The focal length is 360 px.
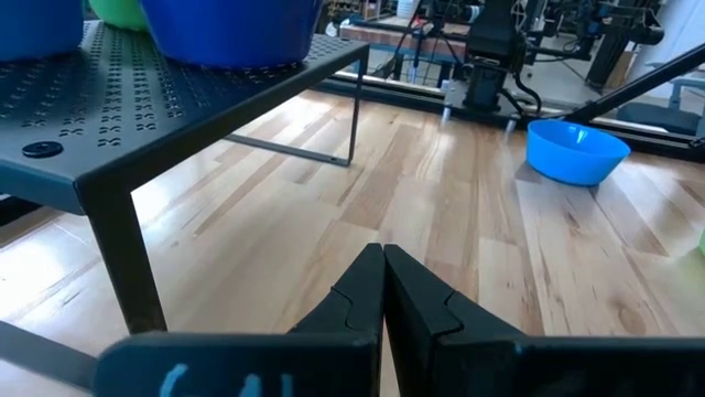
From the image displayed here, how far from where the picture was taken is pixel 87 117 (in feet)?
0.450

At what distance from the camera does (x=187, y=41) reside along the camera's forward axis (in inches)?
8.02

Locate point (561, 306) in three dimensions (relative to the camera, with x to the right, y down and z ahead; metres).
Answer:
(0.157, 0.079, 0.269)

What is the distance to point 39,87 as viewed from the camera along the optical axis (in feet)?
0.526

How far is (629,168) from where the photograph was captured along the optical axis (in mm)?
516

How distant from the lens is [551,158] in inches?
17.43

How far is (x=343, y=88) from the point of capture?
675 millimetres

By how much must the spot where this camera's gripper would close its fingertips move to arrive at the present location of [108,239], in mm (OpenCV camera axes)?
(-91, -7, 6)

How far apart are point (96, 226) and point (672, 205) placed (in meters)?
0.563

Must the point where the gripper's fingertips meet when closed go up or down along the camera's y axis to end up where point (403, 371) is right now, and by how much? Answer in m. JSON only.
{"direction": "down", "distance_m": 0.019}

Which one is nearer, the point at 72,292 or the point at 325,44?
the point at 72,292

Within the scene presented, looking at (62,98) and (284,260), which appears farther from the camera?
(284,260)

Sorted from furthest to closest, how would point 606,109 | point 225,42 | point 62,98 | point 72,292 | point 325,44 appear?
point 606,109 > point 325,44 > point 72,292 > point 225,42 > point 62,98

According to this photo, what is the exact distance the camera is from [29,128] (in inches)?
4.86

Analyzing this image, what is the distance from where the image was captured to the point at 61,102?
148 mm

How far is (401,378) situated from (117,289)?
4.16 inches

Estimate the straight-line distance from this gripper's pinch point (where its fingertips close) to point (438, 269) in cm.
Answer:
19.4

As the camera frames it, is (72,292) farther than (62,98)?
Yes

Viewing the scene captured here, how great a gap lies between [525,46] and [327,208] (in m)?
0.441

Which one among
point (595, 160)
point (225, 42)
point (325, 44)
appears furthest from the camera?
point (595, 160)

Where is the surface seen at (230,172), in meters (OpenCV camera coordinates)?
(-0.136, -0.032, 0.390)

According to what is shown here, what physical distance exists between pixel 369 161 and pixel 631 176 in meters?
0.367

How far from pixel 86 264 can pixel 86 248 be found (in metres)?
0.019

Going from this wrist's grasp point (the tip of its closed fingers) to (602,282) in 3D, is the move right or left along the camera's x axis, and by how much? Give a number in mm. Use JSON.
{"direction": "right", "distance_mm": 196}

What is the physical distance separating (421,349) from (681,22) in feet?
14.826

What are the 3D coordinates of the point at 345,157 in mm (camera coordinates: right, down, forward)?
(-12, -56, 449)

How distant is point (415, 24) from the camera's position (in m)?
1.598
